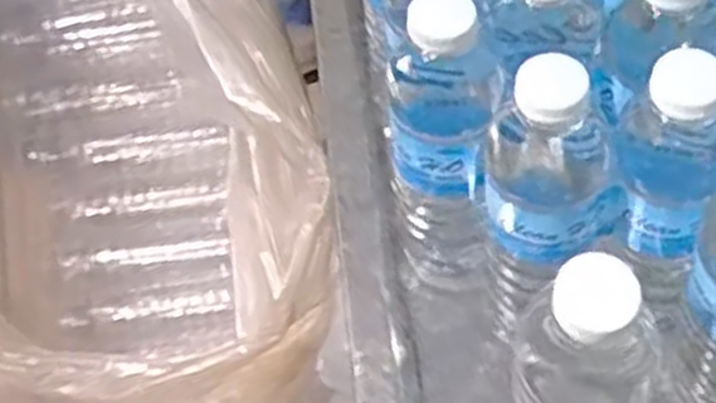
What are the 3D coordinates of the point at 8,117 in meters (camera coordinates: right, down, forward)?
(-0.314, -0.077, 0.922)

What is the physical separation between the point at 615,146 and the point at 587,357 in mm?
145

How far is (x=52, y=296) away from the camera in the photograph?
0.978 meters

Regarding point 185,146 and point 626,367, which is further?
point 185,146

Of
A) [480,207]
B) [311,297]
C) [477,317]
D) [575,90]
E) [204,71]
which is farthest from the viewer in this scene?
[204,71]

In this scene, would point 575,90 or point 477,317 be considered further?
point 477,317

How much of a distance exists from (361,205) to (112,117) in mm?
412

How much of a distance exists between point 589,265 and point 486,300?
9.35 inches

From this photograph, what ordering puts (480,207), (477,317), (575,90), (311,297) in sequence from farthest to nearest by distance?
(311,297) > (477,317) > (480,207) > (575,90)

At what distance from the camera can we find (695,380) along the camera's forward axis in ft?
1.707

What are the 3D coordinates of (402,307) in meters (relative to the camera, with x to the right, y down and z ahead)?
(0.027, 0.062, 0.586)

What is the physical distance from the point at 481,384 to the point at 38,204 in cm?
56.1

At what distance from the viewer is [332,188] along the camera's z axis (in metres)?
0.641

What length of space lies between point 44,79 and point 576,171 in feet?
2.021

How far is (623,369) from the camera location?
1.749ft

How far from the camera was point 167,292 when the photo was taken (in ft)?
3.234

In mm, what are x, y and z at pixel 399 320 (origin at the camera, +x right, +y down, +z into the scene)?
(25, 69, 581)

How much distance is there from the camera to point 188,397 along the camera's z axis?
0.727 metres

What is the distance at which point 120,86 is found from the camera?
3.087 feet

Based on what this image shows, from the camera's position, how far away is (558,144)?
0.444 m

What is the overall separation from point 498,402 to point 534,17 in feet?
0.697

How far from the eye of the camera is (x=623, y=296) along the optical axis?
0.350m
